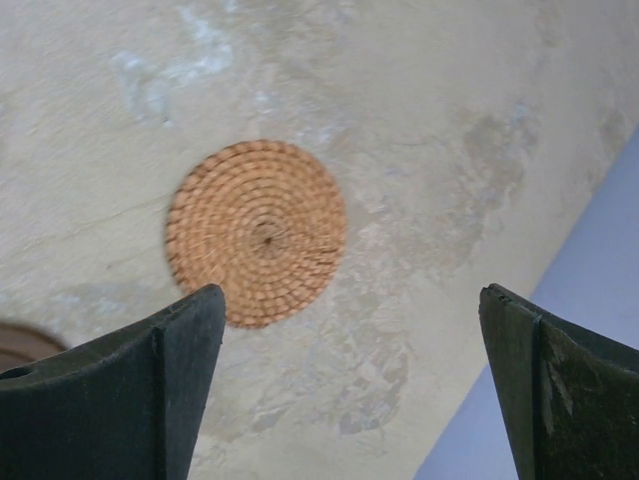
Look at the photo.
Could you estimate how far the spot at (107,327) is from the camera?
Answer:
The spot at (107,327) sits about 22.3 cm away.
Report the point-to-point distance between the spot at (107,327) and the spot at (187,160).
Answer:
Best guess: 9.2 cm.
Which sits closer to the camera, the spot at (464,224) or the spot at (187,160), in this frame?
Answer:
The spot at (187,160) is in front.
